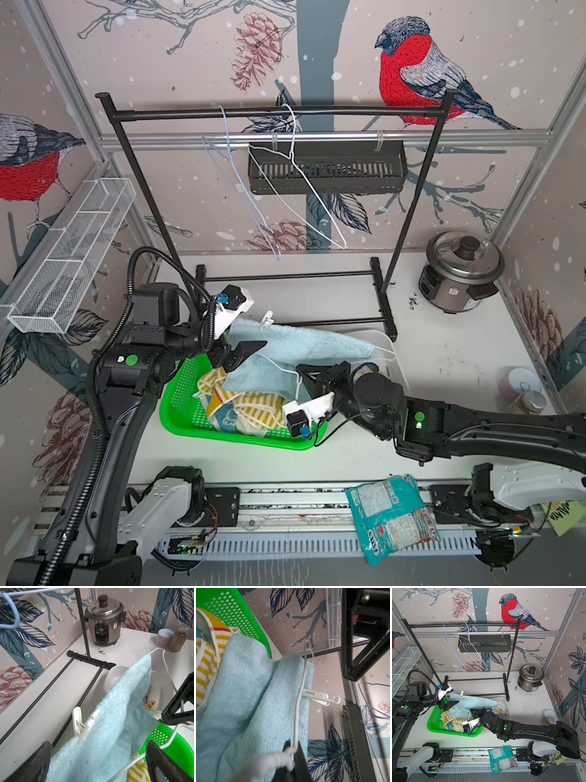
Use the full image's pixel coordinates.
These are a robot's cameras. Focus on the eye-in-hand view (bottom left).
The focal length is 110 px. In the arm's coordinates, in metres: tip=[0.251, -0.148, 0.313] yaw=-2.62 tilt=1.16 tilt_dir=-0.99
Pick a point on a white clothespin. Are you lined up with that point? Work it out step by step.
White clothespin: at (84, 727)
Spot straight below the gripper: (109, 763)
Offset right in the image ≈ -0.028 m
Offset up in the image ≈ 0.035 m
Image right, in the arm's axes = (cos(yaw), sin(yaw)) = (cos(-2.62), sin(-2.62)) = (-0.867, -0.498)
Image up, in the arm's axes = (-sin(yaw), cos(yaw)) = (0.498, -0.867)
Move = offset right · image right + offset up · image up = -0.028 · (-0.867, -0.498) + 0.035 · (0.498, -0.867) = (0.042, -0.016) m
Goal = tip + move = (0.251, -0.148) + (0.042, -0.016) = (0.293, -0.164) m
Length of the move = √(0.042² + (-0.016)²) = 0.045 m
Lined up (within 0.02 m)? 0.045 ≥ 0.02, so no
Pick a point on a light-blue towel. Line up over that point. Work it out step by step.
Light-blue towel: at (111, 722)
Spot straight below the gripper: (109, 763)
Offset right in the image ≈ 0.012 m
Offset up in the image ≈ 0.054 m
Image right, in the arm's axes = (cos(yaw), sin(yaw)) = (cos(-2.62), sin(-2.62)) = (-0.867, -0.498)
Image up, in the arm's axes = (-sin(yaw), cos(yaw)) = (0.498, -0.867)
Move = offset right · image right + offset up · image up = 0.012 · (-0.867, -0.498) + 0.054 · (0.498, -0.867) = (0.016, -0.053) m
Goal = tip + move = (0.251, -0.148) + (0.016, -0.053) = (0.267, -0.201) m
Length of the move = √(0.016² + (-0.053)²) = 0.055 m
Lined up before moving (within 0.02 m)? 0.055 ≥ 0.02, so no
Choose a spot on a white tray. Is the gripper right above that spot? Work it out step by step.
White tray: at (112, 673)
Spot straight below the gripper: (109, 763)
Offset right in the image ≈ 0.028 m
Offset up in the image ≈ 0.312 m
Image right, in the arm's axes = (cos(yaw), sin(yaw)) = (cos(-2.62), sin(-2.62)) = (-0.867, -0.498)
Image up, in the arm's axes = (-sin(yaw), cos(yaw)) = (0.498, -0.867)
Move = offset right · image right + offset up · image up = 0.028 · (-0.867, -0.498) + 0.312 · (0.498, -0.867) = (0.131, -0.284) m
Goal = tip + move = (0.251, -0.148) + (0.131, -0.284) = (0.382, -0.432) m
Length of the move = √(0.131² + (-0.284)²) = 0.313 m
Lined up (within 0.02 m)? 0.313 ≥ 0.02, so no
